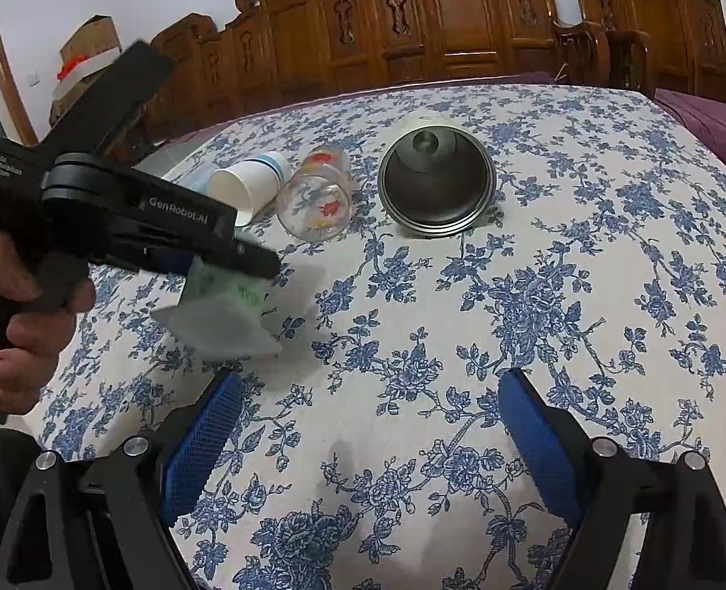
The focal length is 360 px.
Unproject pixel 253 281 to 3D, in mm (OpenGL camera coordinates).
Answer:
(-63, 7, -201)

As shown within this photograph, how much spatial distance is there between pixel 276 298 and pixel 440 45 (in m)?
1.259

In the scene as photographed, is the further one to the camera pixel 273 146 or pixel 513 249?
pixel 273 146

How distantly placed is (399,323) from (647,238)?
0.713 ft

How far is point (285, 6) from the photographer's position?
3.692ft

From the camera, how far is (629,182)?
0.276 m

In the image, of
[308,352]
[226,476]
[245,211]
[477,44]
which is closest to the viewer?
[226,476]

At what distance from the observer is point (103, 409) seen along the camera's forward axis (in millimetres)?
227

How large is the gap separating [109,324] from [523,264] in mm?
395

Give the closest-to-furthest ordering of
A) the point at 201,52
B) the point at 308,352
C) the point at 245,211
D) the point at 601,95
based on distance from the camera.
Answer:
the point at 308,352
the point at 245,211
the point at 601,95
the point at 201,52

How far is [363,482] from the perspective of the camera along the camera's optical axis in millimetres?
160

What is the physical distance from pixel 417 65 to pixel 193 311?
132.4cm

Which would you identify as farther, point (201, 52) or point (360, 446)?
point (201, 52)

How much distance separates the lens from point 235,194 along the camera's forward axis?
359 millimetres

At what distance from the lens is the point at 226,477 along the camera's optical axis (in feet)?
0.572

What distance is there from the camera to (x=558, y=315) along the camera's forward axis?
198 mm

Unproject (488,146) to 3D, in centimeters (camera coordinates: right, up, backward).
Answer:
(15.1, 17.9, -38.6)

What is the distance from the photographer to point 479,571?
0.114 m

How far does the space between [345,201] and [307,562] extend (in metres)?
0.283

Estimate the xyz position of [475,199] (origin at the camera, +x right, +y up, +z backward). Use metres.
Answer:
(0.091, 0.077, -0.271)

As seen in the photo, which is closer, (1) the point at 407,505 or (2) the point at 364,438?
(1) the point at 407,505

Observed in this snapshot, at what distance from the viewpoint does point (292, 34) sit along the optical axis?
3.934 feet

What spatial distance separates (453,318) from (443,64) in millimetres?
1255
